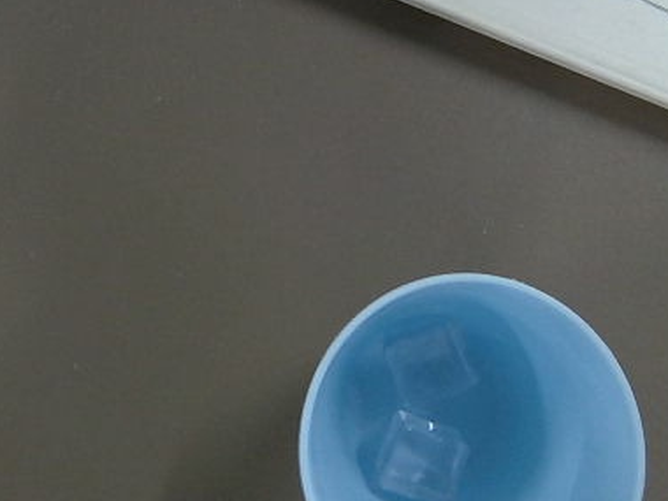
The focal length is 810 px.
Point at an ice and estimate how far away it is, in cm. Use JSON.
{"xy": [422, 454], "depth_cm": 25.2}
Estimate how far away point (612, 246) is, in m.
0.270
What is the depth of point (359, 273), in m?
0.269
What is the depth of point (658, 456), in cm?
25.9
